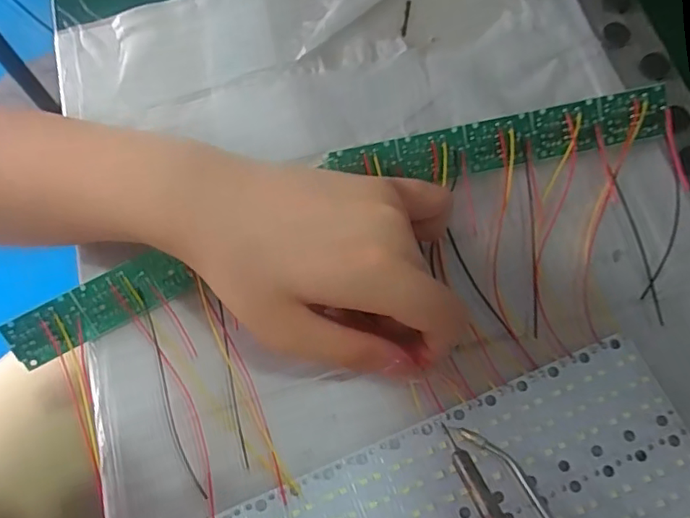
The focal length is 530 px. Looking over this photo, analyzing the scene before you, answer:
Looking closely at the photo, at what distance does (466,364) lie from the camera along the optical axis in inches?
9.75

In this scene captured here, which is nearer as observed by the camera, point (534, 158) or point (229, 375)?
point (229, 375)

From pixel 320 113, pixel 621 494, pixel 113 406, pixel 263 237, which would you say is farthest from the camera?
pixel 320 113

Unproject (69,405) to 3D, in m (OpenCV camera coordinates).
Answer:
(-0.208, 0.110, 0.398)

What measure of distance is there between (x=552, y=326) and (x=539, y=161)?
86 mm

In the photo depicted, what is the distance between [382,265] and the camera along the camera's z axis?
7.83 inches

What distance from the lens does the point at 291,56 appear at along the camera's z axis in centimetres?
30.3

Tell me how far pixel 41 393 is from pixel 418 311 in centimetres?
33.3

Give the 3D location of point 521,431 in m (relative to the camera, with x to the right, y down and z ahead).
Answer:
(0.079, 0.077, 0.236)

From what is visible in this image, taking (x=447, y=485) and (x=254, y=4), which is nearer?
(x=447, y=485)

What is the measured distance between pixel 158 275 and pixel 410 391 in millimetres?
133

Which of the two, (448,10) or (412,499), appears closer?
(412,499)

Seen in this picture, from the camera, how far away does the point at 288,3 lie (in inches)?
12.31

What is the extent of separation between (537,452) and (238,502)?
0.134m

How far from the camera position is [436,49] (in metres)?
0.305

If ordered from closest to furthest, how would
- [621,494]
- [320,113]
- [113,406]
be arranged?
[621,494], [113,406], [320,113]

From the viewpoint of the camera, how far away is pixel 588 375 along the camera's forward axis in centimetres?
24.2

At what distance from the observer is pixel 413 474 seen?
23.4 cm

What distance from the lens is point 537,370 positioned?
24.5cm

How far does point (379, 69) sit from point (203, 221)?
0.502 ft

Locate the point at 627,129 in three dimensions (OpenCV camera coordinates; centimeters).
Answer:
(14.5, -6.7, 27.1)

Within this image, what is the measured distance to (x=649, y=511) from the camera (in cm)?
22.3

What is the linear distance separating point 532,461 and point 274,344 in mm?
125
